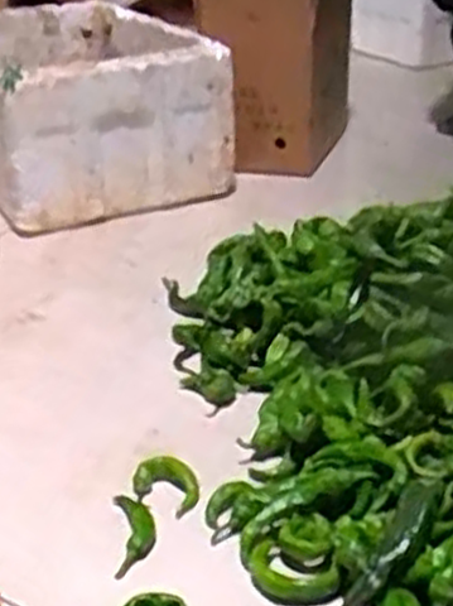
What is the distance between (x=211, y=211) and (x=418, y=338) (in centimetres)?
62.2

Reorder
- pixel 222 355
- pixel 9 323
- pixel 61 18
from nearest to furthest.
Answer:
pixel 222 355, pixel 9 323, pixel 61 18

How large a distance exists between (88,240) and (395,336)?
2.022 ft

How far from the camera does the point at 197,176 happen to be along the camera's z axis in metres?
1.423

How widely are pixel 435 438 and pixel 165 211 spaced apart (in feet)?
2.354

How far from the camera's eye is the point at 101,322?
1.118m

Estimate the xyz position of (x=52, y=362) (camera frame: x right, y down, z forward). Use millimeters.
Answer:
(-188, 65, 1026)

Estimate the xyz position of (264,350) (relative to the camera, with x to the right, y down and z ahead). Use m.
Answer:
(0.039, 0.050, 0.996)

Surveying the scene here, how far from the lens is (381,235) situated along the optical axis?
920 millimetres

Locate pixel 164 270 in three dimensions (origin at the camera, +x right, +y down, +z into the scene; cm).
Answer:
(-8.0, -4.1, 122.8)

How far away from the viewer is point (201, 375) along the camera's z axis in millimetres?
985

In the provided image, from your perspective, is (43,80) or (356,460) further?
(43,80)

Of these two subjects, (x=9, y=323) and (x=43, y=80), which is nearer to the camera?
(x=9, y=323)

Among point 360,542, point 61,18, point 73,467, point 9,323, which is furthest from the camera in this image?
point 61,18

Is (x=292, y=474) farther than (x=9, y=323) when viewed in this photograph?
No

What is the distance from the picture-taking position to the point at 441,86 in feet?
6.539

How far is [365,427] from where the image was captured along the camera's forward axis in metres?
0.825

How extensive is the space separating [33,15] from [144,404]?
0.979 metres

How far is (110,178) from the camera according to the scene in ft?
4.569

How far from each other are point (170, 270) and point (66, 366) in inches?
9.72

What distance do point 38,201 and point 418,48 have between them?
3.577 feet

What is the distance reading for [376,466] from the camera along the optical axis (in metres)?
0.770

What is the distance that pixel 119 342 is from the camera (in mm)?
1063
